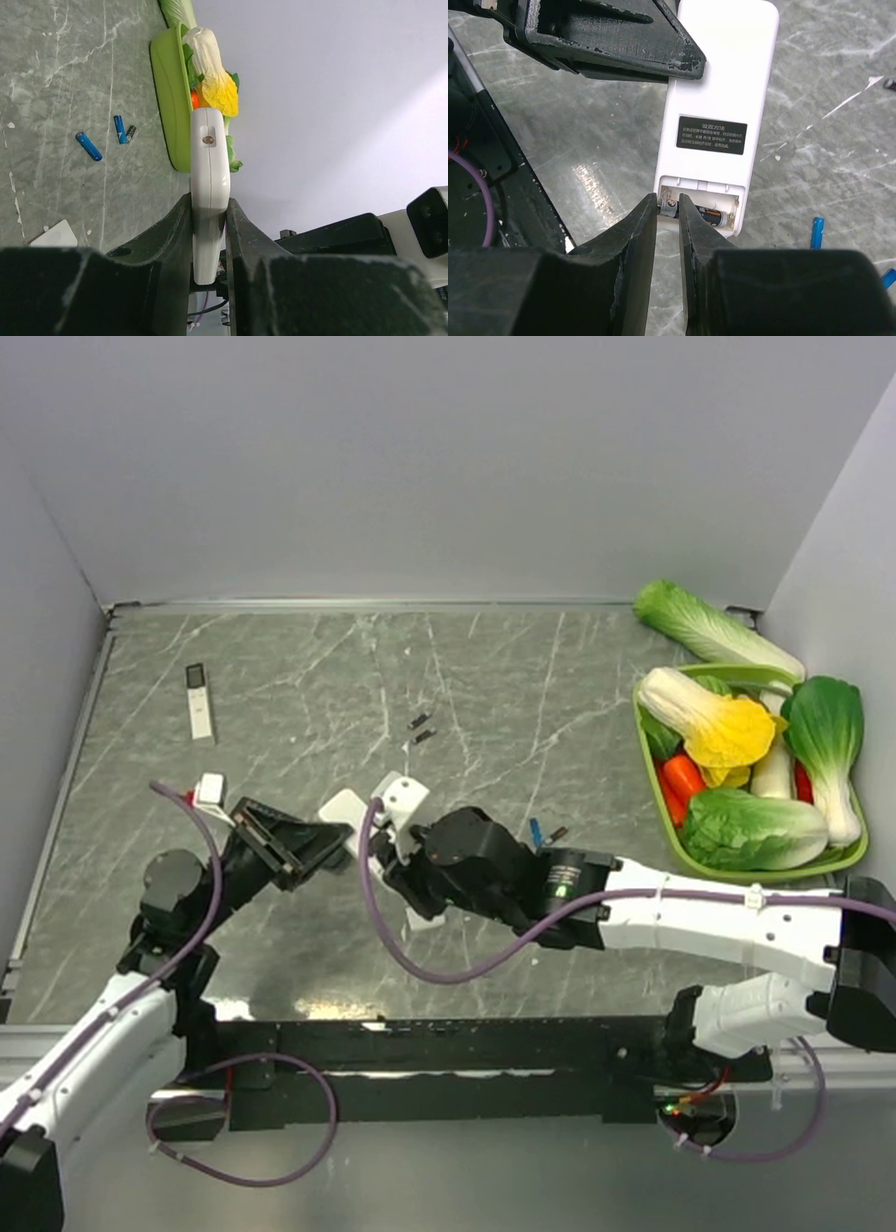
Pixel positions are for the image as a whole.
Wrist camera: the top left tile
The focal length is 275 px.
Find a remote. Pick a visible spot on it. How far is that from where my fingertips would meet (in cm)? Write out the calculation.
Where the fingertips would meet: at (211, 202), depth ≈ 14.9 cm
Remote: at (209, 153), depth ≈ 12.0 cm
Ahead = object depth − fingertip depth = 12.0 − 14.9 = -2.9 cm
Right of the fingertips ≈ 0.0 cm
Down from the fingertips ≈ -2.5 cm
Straight-line distance = √(ahead² + right² + down²) = √((-2.9)² + 0.0² + (-2.5)²) = 3.8 cm
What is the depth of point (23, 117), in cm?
25.7
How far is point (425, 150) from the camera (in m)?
0.78
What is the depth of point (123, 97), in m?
0.45
